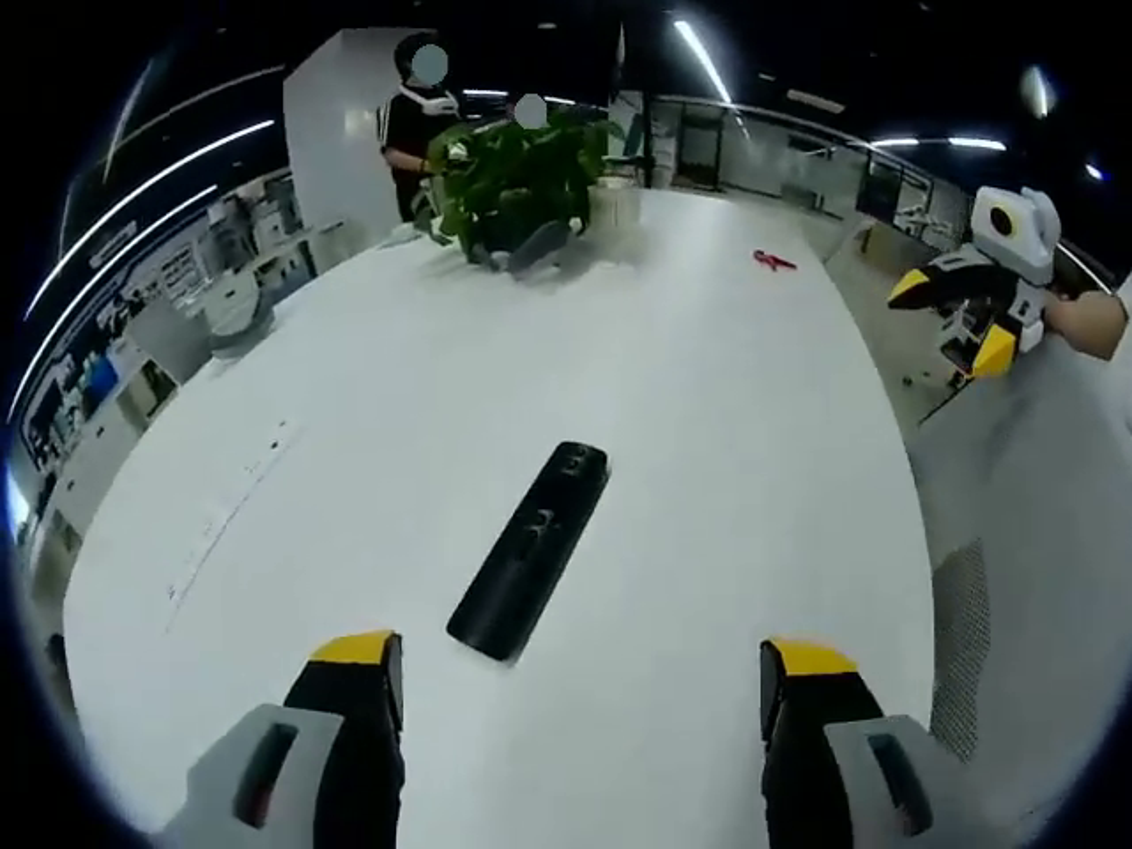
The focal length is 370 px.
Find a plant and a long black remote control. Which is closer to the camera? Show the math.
Plant: at (508, 177), depth ~ 44.4 cm
Long black remote control: at (497, 614), depth ~ 18.1 cm
Depths: 18.1 < 44.4
Answer: long black remote control
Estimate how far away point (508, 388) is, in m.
0.326
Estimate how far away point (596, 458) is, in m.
0.250
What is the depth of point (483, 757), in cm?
13.8
